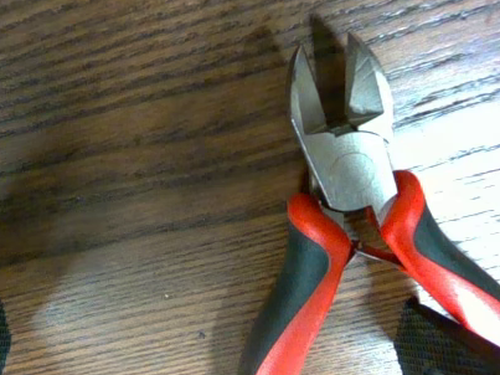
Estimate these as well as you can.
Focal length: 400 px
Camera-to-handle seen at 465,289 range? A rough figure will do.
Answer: Roughly 8 centimetres.
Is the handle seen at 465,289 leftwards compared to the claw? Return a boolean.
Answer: False
